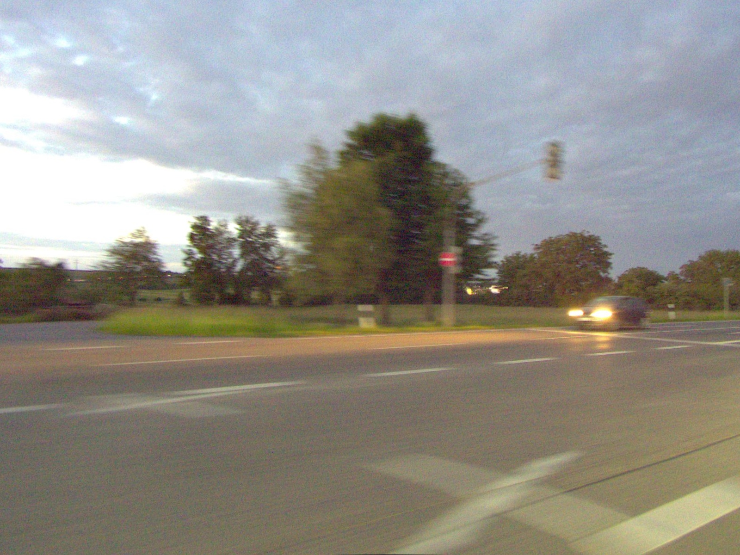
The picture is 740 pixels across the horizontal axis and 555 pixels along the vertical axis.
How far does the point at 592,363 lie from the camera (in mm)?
8871

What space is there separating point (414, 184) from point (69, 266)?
105 feet

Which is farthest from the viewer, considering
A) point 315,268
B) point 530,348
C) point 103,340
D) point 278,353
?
point 315,268

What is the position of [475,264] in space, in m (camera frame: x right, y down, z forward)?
(5.73, -0.70, 24.39)

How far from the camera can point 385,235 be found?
22625 mm

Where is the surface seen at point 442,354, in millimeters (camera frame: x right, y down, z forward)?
(1709, 1708, 10532)

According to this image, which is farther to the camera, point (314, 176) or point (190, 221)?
point (190, 221)

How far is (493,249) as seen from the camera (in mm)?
23715

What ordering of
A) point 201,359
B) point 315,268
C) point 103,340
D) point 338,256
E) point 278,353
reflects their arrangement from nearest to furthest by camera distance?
point 201,359, point 278,353, point 103,340, point 338,256, point 315,268

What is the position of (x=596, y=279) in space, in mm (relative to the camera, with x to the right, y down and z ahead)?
(38217, 225, 74913)

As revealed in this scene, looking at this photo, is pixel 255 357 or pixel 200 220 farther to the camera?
pixel 200 220

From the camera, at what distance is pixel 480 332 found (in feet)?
56.0

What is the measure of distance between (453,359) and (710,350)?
22.8 ft

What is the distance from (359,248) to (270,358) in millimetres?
11512

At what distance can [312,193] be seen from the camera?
2247cm

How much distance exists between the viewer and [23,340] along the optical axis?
13.8 m

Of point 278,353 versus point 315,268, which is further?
point 315,268

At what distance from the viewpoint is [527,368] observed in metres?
8.25

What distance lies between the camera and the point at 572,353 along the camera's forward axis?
10.4m

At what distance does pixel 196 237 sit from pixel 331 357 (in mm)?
65467

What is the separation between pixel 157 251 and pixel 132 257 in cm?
374

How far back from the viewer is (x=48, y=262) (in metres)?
39.1

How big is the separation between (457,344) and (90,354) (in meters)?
8.80
